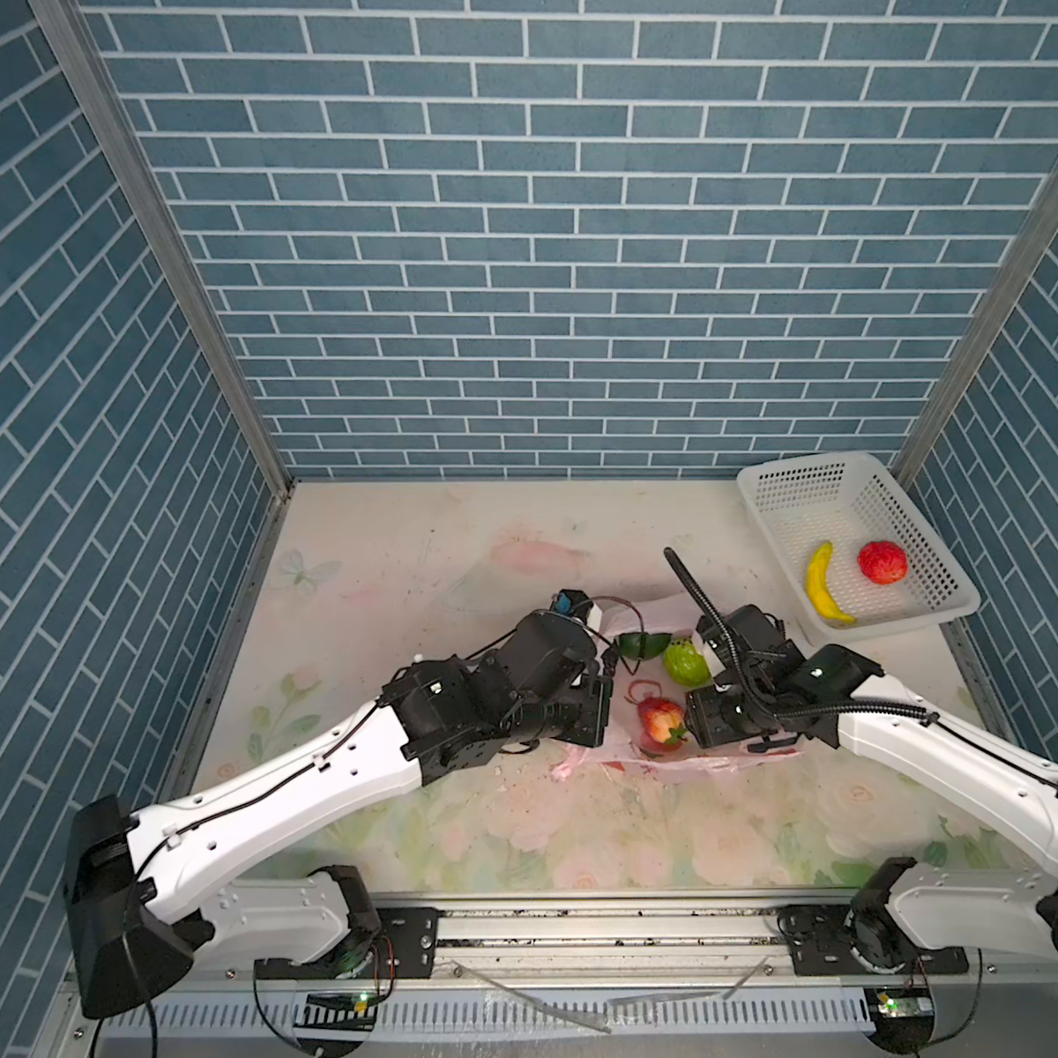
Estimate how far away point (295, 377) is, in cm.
110.1
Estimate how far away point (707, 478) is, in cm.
128.3
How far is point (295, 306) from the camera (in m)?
1.00
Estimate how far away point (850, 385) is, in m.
1.12
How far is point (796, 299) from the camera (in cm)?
99.5
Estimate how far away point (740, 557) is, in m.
1.12
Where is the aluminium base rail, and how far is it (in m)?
(618, 941), 0.765 m
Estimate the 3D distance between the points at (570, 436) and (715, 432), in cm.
26.7
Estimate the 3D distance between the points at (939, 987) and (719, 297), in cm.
92.9
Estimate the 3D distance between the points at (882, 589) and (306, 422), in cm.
104.5
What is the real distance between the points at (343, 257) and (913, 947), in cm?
109.1
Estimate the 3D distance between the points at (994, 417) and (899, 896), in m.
0.74
